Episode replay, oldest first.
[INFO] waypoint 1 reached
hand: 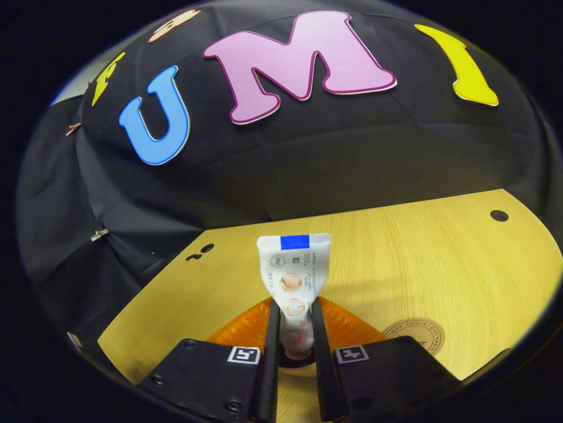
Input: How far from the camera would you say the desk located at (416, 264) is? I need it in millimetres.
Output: 238
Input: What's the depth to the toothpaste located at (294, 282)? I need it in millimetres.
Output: 123
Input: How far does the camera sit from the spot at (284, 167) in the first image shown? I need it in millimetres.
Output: 448
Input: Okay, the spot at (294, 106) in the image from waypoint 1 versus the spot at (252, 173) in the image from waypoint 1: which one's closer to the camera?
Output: spot at (294, 106) in the image from waypoint 1
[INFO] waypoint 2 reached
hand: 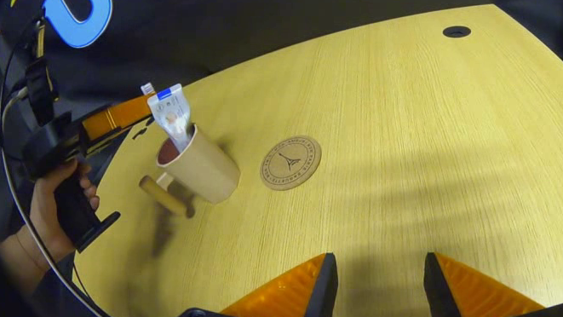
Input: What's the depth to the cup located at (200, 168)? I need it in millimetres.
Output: 343
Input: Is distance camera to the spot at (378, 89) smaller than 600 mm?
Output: Yes
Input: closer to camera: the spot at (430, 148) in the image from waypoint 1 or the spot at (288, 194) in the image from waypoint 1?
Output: spot at (430, 148) in the image from waypoint 1
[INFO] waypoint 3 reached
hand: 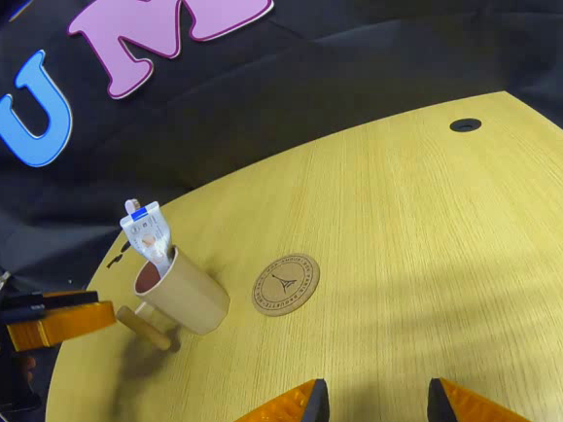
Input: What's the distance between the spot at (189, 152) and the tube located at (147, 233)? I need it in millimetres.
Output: 396
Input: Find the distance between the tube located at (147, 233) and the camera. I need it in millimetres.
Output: 340
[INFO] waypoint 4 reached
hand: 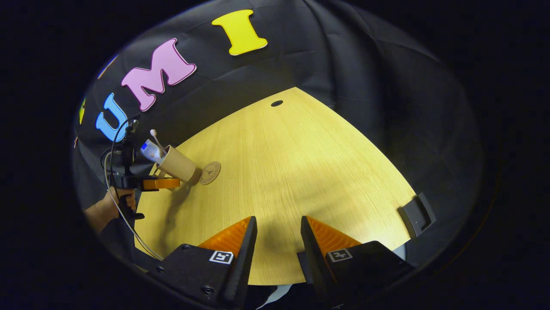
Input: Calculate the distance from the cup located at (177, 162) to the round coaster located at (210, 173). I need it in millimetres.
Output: 108
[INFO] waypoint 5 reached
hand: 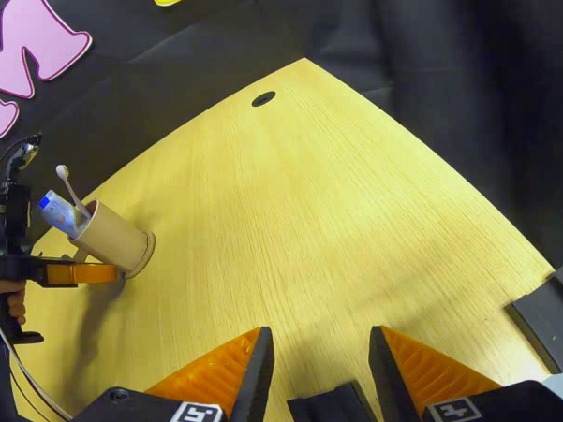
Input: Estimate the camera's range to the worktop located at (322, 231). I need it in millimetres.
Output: 268
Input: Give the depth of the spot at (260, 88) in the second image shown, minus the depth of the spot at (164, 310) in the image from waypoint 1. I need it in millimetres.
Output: 199
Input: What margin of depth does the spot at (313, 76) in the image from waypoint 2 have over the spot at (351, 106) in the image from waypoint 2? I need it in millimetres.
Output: 109
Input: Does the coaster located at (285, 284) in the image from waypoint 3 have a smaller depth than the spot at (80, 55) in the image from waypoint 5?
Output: Yes
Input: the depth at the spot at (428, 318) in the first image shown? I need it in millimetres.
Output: 144
